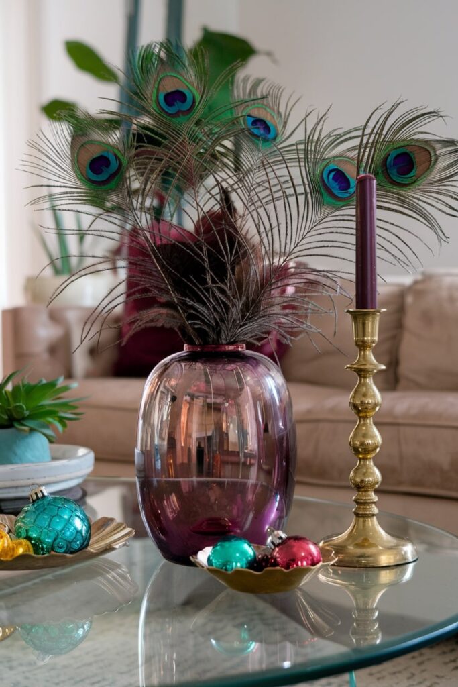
### For my lab report, what is the width of the magenta pillow seen at (160, 337)? In metres, please.
0.40

### For my lab report, what is the width of the purple glass vase? In metres, please.
0.17

### For my lab report, what is the width of the purple taper candle? In metres, please.
0.02

### Longest visible extent of the brass candlestick? In metres, please.
0.29

### Okay, the magenta pillow seen at (160, 337) versus the brass candlestick: which one's closer to the camera?
brass candlestick

### What's the end-to-end length of the gold scalloped bowl seen at (263, 577)? In metres, please.
0.14

### how long is the purple taper candle actually, not in the image
In metres, please.
0.15

